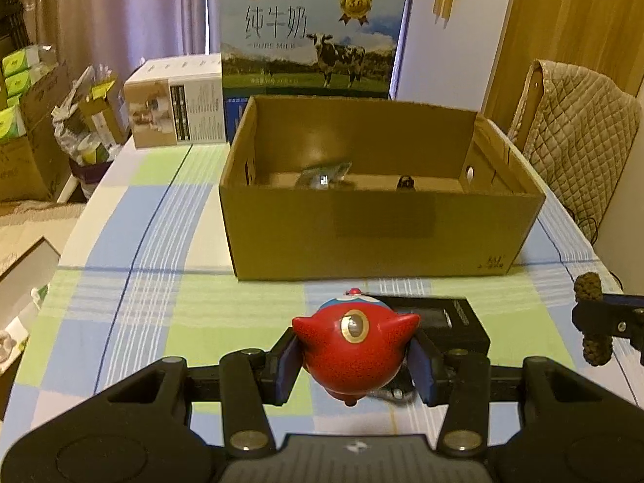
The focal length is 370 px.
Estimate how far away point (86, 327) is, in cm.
31.6
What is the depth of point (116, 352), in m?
0.305
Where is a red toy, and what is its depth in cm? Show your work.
Pixel: (354, 342)
Edge pixels: (293, 320), (399, 367)
Apparent span = sqrt((399 - 293)**2 + (367 - 320)**2) = 116 px
Physical span ~ 4.5 cm
Depth = focal length * physical span / apparent span = 370 * 4.5 / 116 = 14.4 cm
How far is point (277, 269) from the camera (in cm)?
38.8
